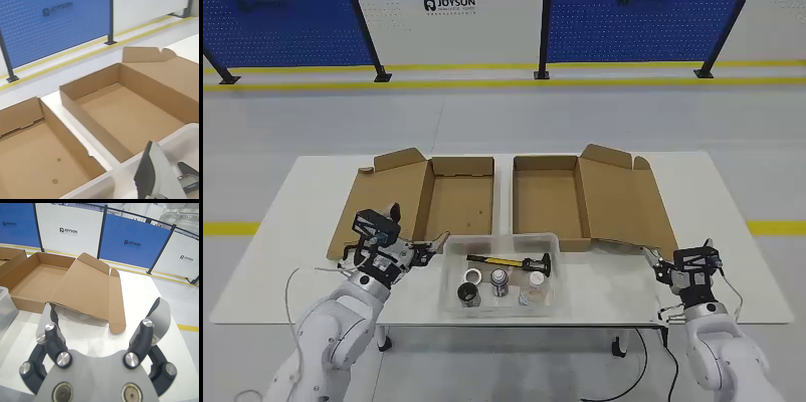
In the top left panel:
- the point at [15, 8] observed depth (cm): 220
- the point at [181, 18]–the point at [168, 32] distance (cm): 64
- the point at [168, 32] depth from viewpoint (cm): 322
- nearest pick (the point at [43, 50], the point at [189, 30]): point at [43, 50]
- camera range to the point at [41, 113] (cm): 56
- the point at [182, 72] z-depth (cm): 71
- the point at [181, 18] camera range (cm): 368
